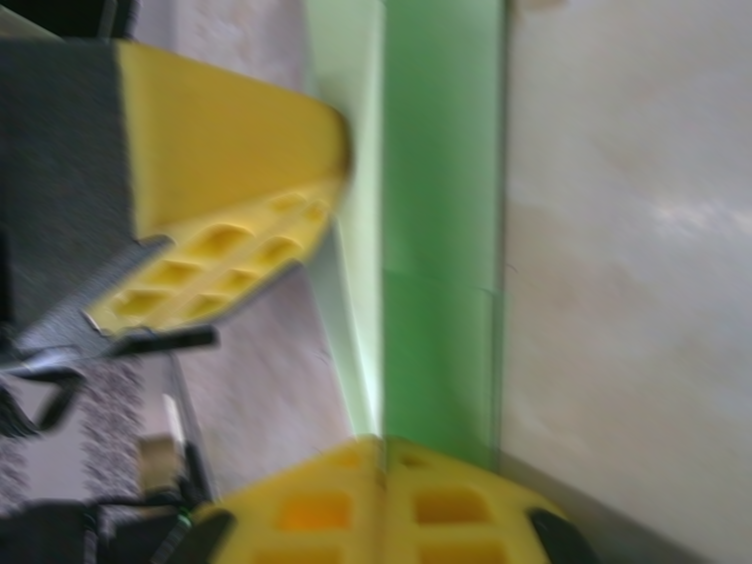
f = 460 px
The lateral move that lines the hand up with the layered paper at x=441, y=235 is 12 millimeters right.
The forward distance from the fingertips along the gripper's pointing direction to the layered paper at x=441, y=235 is 14 millimeters.
